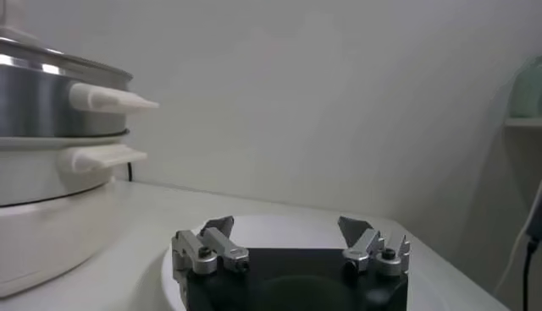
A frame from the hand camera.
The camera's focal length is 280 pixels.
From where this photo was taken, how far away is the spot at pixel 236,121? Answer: It's about 63.2 cm away.
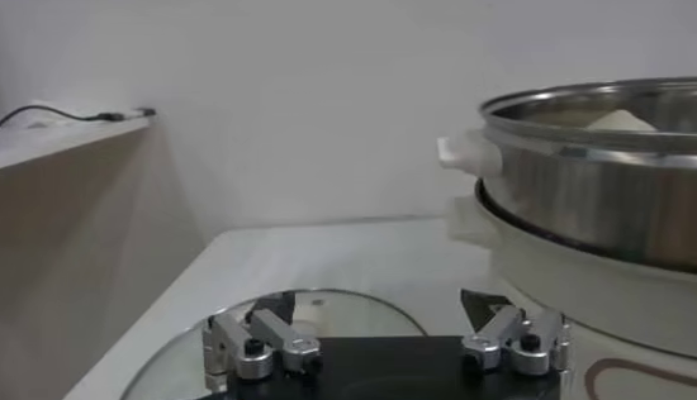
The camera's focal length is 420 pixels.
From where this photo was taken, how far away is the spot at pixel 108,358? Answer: It's about 43.3 cm away.
